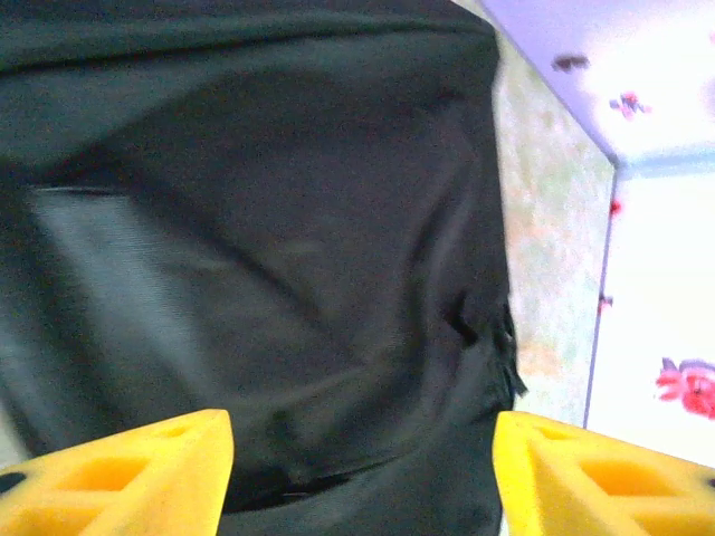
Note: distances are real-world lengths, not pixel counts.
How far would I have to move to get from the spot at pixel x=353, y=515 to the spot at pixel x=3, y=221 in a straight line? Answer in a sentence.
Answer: The straight-line distance between the spot at pixel x=353, y=515 and the spot at pixel x=3, y=221 is 24.6 centimeters.
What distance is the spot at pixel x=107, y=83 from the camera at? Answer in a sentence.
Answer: The z-distance from the camera to the spot at pixel x=107, y=83 is 14.5 centimeters.
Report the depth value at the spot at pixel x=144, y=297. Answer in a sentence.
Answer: The spot at pixel x=144, y=297 sits 15.3 centimeters from the camera.
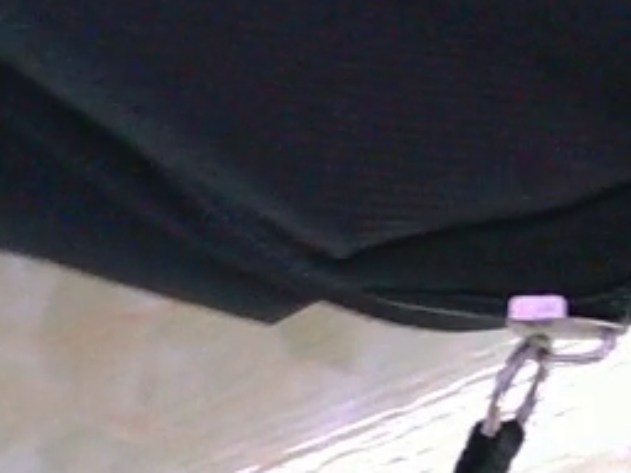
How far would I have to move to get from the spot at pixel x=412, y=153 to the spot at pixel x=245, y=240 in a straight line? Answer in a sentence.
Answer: The straight-line distance between the spot at pixel x=412, y=153 and the spot at pixel x=245, y=240 is 2.9 centimeters.
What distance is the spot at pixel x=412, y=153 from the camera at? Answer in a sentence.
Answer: The z-distance from the camera to the spot at pixel x=412, y=153 is 14.9 centimeters.
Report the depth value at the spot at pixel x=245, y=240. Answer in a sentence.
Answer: The spot at pixel x=245, y=240 sits 14.7 centimeters from the camera.
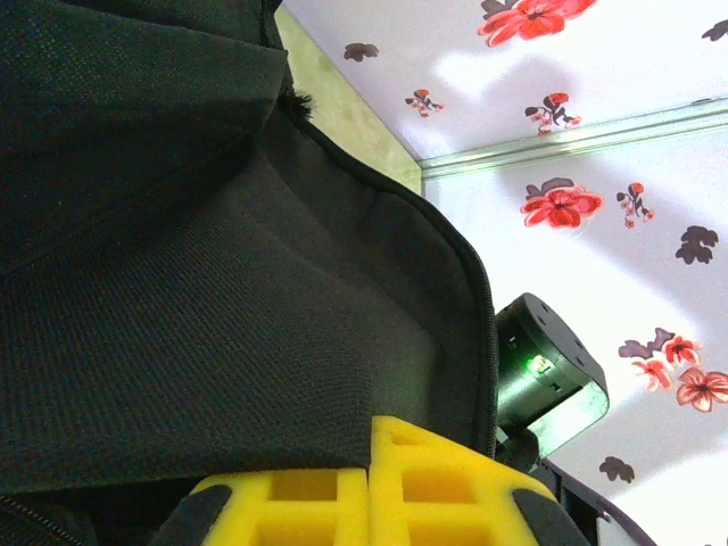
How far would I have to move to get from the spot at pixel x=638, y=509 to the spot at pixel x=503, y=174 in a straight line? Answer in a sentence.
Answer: The straight-line distance between the spot at pixel x=638, y=509 and the spot at pixel x=503, y=174 is 53.3 centimeters.
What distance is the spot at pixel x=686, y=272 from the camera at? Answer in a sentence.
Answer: The z-distance from the camera to the spot at pixel x=686, y=272 is 62.4 centimeters.
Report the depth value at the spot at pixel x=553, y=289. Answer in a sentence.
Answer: The spot at pixel x=553, y=289 sits 69.9 centimeters from the camera.
